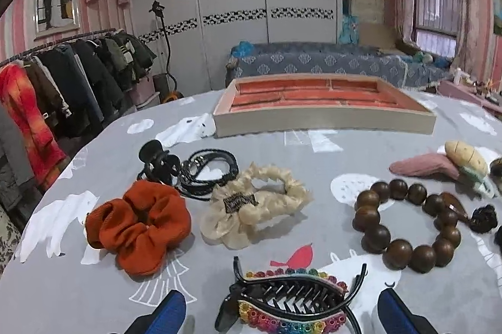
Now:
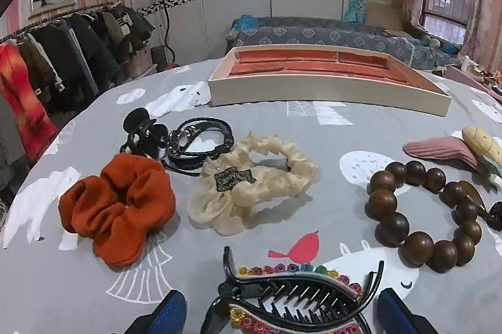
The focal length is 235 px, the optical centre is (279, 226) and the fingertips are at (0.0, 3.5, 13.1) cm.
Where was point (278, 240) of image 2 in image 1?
[278, 252]
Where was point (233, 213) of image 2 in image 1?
[240, 230]
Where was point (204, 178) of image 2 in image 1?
[214, 202]
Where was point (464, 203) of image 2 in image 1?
[444, 212]
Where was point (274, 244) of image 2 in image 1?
[275, 255]
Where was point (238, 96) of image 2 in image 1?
[241, 128]
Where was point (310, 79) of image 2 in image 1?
[305, 110]
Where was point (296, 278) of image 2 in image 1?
[292, 279]
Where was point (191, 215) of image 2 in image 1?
[205, 233]
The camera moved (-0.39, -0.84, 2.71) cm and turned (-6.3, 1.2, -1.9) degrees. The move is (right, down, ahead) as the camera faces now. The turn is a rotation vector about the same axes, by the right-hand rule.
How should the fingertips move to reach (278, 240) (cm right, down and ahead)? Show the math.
In image 1: (278, 252)
Lens distortion: small
With the camera's turn undone = (278, 252) rotated by (6.3, -1.2, 1.9) degrees = (273, 226)
Parallax in y = 226 - 240 = -14 px
Pixels from centre = 226 - 226 = 0 px
Depth = (focal length * move down - pixels from centre * move ahead) / parallax = (235 * (-0.84) - 0 * 2.71) / (-14) = (-197.4 - 0) / (-14) = -197.4 / (-14) = 14.1 cm
Right of the camera = (x - centre x) * depth / focal length = (278 - 279) * 14.1 / 235 = -0.1 cm
Down from the camera = (y - centre y) * depth / focal length = (240 - 226) * 14.1 / 235 = 0.8 cm
Offset = (right, down, depth) - fingertips = (-0.1, 0.8, 14.1) - (0.0, 3.5, 13.1) = (-0.1, -2.7, 1.0) cm
If I closed now, would that point be between the fingertips? no
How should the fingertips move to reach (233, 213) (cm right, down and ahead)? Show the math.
In image 1: (240, 230)
Lens distortion: small
With the camera's turn undone = (240, 230) rotated by (6.3, -1.2, 1.9) degrees = (235, 203)
Parallax in y = 203 - 213 = -10 px
Pixels from centre = 203 - 226 = -23 px
Depth = (focal length * move down - pixels from centre * move ahead) / parallax = (235 * (-0.84) - (-23) * 2.71) / (-10) = (-197.4 - (-62.33)) / (-10) = -135.07 / (-10) = 13.5 cm
Right of the camera = (x - centre x) * depth / focal length = (233 - 279) * 13.5 / 235 = -2.6 cm
Down from the camera = (y - centre y) * depth / focal length = (213 - 226) * 13.5 / 235 = -0.7 cm
Offset = (right, down, depth) - fingertips = (-2.6, -0.7, 13.5) - (0.0, 3.5, 13.1) = (-2.6, -4.2, 0.4) cm
If I closed now, would that point be between the fingertips? no
